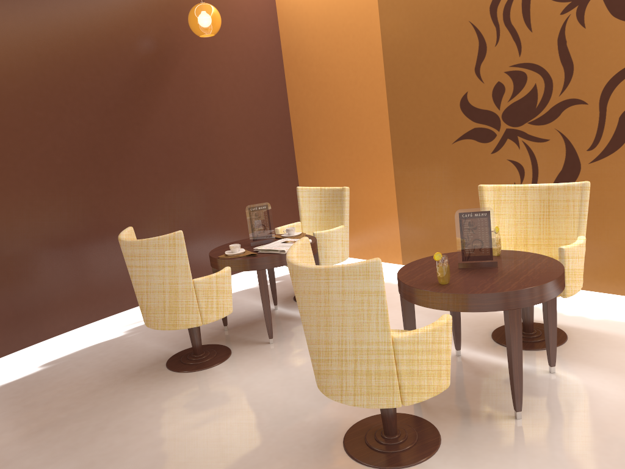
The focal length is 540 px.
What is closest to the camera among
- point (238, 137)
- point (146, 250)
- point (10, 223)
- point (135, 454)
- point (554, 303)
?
point (135, 454)

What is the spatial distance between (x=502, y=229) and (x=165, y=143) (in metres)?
3.28

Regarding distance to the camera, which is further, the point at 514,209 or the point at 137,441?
the point at 514,209

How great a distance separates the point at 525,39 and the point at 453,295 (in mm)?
2433

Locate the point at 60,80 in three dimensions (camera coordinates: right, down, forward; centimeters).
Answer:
(-213, -130, 457)

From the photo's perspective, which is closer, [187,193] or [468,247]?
[468,247]

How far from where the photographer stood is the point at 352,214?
5890 millimetres

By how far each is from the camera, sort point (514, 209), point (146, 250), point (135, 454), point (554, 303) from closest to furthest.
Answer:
point (135, 454) → point (554, 303) → point (146, 250) → point (514, 209)

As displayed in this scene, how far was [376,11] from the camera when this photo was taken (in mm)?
5059

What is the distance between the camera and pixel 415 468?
2425 mm

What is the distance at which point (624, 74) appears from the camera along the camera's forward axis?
360cm

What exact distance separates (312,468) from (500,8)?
140 inches

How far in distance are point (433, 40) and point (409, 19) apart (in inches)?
13.2

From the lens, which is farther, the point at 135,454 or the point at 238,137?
the point at 238,137

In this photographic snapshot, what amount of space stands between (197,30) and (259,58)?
1.24m

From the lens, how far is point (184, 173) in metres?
5.48

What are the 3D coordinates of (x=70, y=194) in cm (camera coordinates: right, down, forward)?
(-208, -34, 466)

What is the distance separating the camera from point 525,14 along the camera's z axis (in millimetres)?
4013

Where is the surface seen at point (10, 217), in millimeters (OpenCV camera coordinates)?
(-2392, -138, 4281)

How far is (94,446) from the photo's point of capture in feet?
9.69

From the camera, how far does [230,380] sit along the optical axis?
355 centimetres

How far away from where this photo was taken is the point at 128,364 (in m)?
4.03

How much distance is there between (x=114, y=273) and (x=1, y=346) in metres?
1.10
